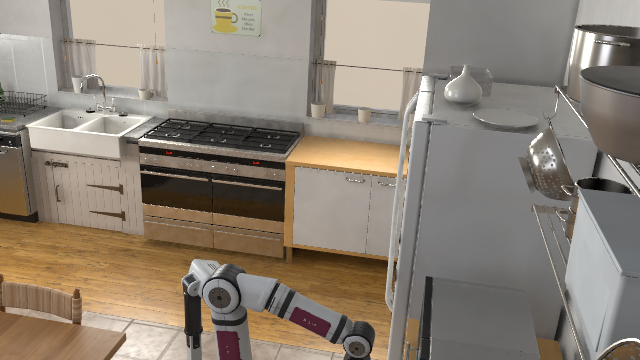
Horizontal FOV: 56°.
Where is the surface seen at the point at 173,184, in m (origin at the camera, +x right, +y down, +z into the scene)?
(-1.172, 0.036, 4.856)

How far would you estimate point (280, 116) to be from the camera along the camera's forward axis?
16.755ft

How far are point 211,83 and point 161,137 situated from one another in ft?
2.133

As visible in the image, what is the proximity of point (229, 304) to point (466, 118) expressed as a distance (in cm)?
144.9

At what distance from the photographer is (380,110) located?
16.773 ft

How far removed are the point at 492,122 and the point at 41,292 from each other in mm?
2161

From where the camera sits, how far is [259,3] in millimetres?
4807

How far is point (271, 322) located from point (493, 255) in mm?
2000

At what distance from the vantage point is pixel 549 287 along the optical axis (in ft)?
8.384

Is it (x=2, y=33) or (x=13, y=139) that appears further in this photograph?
(x=2, y=33)

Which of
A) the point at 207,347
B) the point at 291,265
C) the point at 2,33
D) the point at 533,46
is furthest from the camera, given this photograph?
the point at 2,33

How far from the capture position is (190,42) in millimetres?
5037

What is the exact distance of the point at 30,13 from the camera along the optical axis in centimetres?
522.6

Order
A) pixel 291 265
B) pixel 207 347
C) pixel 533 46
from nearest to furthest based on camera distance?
pixel 533 46 < pixel 207 347 < pixel 291 265

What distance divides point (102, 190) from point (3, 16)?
178.3 cm

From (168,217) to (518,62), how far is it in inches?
119.94

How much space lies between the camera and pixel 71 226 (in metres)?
5.286

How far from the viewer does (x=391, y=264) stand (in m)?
3.214

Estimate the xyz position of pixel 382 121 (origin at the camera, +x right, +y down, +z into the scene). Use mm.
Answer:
(518, -484, 5025)

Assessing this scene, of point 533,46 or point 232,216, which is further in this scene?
point 232,216

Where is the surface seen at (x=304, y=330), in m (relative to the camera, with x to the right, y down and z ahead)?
(-0.104, 1.006, 4.055)

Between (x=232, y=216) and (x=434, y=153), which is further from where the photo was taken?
(x=232, y=216)

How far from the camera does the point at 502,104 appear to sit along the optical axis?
277.0 cm
